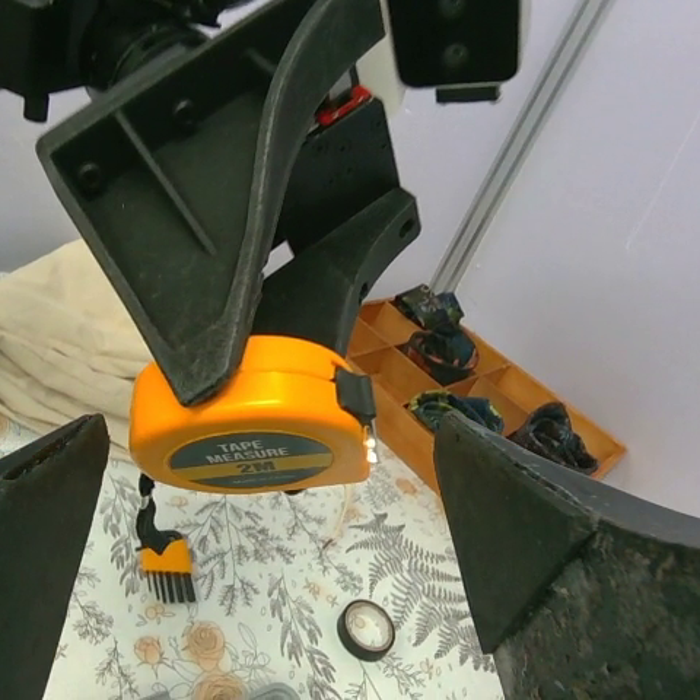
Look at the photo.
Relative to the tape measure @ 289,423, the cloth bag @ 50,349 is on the left in the image.
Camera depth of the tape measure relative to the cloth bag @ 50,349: closer.
